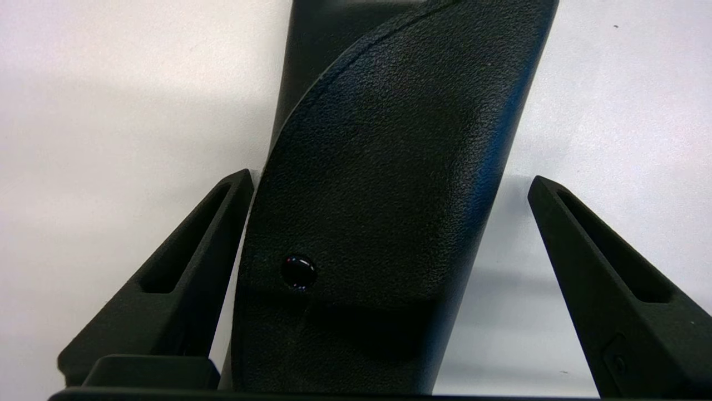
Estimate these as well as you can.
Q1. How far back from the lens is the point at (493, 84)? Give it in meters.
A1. around 0.100 meters

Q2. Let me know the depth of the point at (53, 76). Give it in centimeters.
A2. around 15.0 centimeters

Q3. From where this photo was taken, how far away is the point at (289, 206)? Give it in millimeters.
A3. around 103 millimeters

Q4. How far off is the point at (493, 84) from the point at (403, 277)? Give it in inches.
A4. around 2.4 inches

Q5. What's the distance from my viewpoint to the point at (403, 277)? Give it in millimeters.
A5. around 107 millimeters

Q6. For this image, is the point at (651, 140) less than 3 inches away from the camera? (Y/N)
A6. N

